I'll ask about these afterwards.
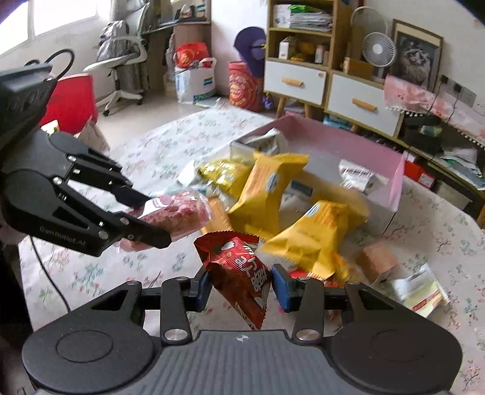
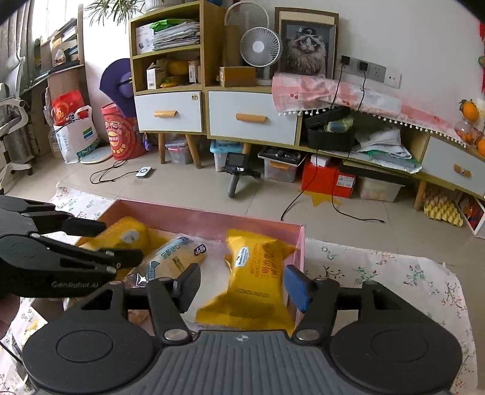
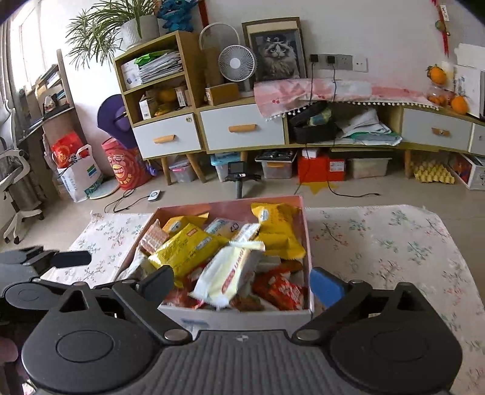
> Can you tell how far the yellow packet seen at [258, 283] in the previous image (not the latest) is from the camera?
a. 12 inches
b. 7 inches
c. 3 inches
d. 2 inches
b. 7 inches
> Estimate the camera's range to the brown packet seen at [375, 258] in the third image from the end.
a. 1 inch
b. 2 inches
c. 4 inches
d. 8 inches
d. 8 inches
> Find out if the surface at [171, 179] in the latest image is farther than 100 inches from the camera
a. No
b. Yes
a. No
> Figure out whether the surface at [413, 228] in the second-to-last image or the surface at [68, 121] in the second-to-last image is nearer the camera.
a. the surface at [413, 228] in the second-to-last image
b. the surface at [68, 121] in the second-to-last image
a. the surface at [413, 228] in the second-to-last image
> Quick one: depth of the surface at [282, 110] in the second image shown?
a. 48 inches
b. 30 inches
b. 30 inches
